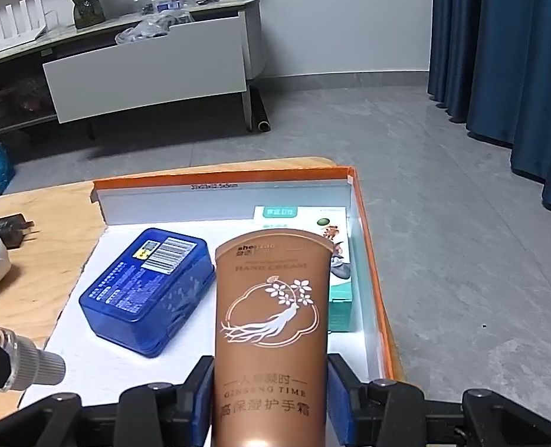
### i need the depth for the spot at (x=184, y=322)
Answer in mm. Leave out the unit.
290

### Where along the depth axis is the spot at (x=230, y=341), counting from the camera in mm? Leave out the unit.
129

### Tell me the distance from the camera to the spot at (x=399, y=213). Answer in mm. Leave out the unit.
1058

